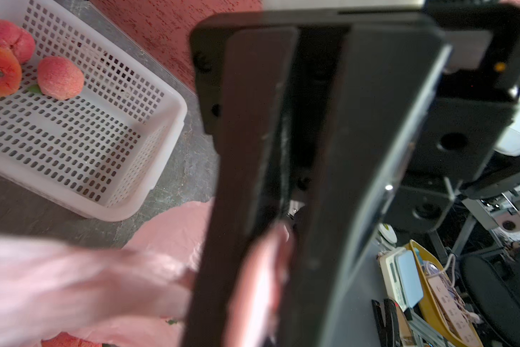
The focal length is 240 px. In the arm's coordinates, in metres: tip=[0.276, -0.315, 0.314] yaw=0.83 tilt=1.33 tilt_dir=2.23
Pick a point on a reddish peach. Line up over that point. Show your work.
Reddish peach: pixel (60, 75)
Spot straight below the gripper: below the picture
Gap right in the picture ≈ -0.169 m
Gap up in the picture ≈ 0.302 m
Picture right, in the arm's axes = (cos(yaw), sin(yaw)) = (cos(0.83), sin(0.83)) = (0.675, 0.738)
Picture up, in the arm's axes = (-sin(yaw), cos(yaw)) = (-0.738, 0.675)
Move = gap right × picture right + gap up × picture up = -0.169 × (0.675, 0.738) + 0.302 × (-0.738, 0.675) = (-0.337, 0.079) m
Goal = tip + move = (0.276, -0.315) + (-0.337, 0.079) = (-0.061, -0.236) m
Distance to move = √((-0.337)² + 0.079²) = 0.346 m
Lined up already (within 0.02 m)? 0.346 ≥ 0.02, so no
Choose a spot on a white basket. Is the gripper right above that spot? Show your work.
White basket: pixel (84, 150)
Spot straight below the gripper: below the picture
Gap right in the picture ≈ -0.095 m
Gap up in the picture ≈ 0.239 m
Picture right, in the arm's axes = (cos(yaw), sin(yaw)) = (cos(0.83), sin(0.83)) = (0.675, 0.738)
Picture up, in the arm's axes = (-sin(yaw), cos(yaw)) = (-0.738, 0.675)
Move = gap right × picture right + gap up × picture up = -0.095 × (0.675, 0.738) + 0.239 × (-0.738, 0.675) = (-0.241, 0.091) m
Goal = tip + move = (0.276, -0.315) + (-0.241, 0.091) = (0.035, -0.224) m
Distance to move = √((-0.241)² + 0.091²) = 0.258 m
Lined up (within 0.02 m)? 0.258 ≥ 0.02, so no
